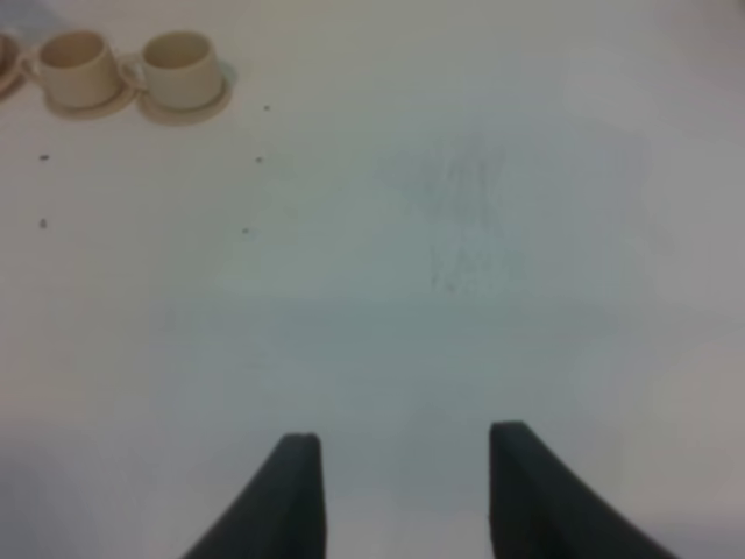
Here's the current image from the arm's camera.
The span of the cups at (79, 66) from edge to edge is 55 mm.
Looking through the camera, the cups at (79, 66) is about 493 mm away.
